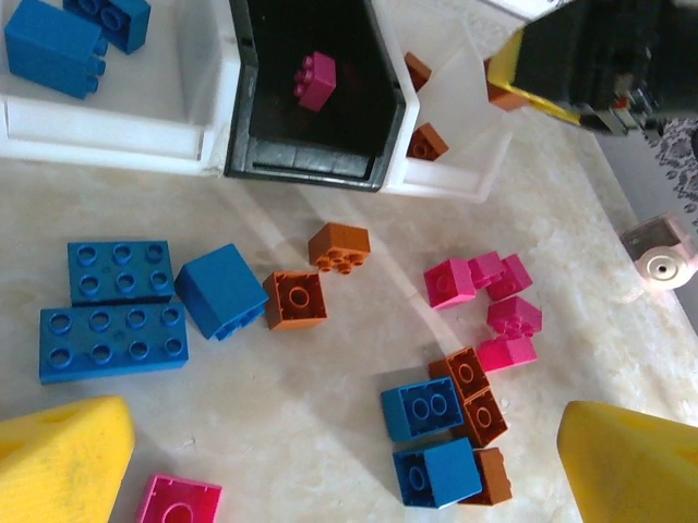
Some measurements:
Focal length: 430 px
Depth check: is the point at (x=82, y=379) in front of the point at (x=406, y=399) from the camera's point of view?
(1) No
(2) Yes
2
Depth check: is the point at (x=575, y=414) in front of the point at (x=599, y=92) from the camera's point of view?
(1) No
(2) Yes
2
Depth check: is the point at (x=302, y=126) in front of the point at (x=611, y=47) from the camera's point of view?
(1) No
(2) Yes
1
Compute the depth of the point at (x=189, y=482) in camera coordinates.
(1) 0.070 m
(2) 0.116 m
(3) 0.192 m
3
